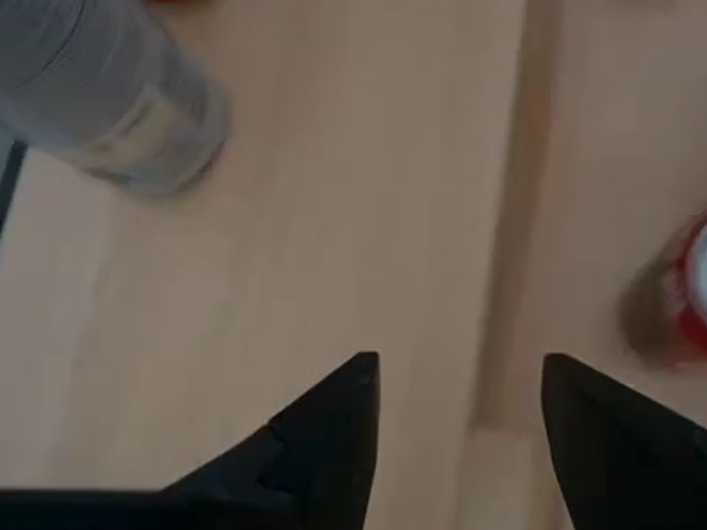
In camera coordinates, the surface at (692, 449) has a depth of 6.3 cm.
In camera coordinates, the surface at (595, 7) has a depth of 35.0 cm.
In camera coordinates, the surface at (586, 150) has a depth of 33.1 cm.
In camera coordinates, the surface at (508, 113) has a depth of 20.1 cm.
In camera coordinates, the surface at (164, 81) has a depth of 19.1 cm.
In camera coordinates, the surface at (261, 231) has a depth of 21.6 cm.
